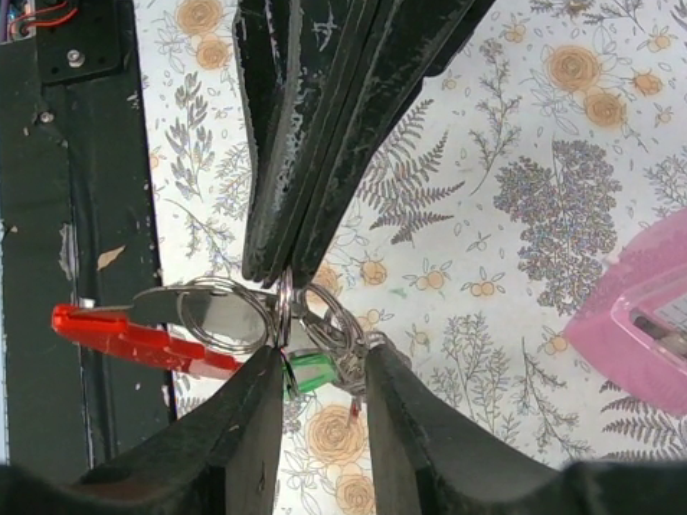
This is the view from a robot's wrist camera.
Q: need distance the point at (x=612, y=38) to the point at (x=111, y=45)
Give it in inches. Tell me briefly.
A: Just about 15.7 inches.
Q: Distance of the point at (x=208, y=29) from the lens? Give it in inches. Tell me briefly.
A: I'd say 20.5 inches.
Q: Check if the point at (x=111, y=45) is closer to camera than the point at (x=311, y=141). Yes or no?
A: No.
Q: From the camera, how far is the point at (x=393, y=81)? Give it in inches. Tell me briefly.
A: I'd estimate 4.9 inches.
Q: How far does the camera sit from the point at (x=612, y=38)? Give it in inches. Tell me briefly.
A: About 19.3 inches from the camera.
Q: Please report the distance between the lens and the point at (x=81, y=252). Give it in inches. Tell me briefly.
A: Depth: 18.5 inches.
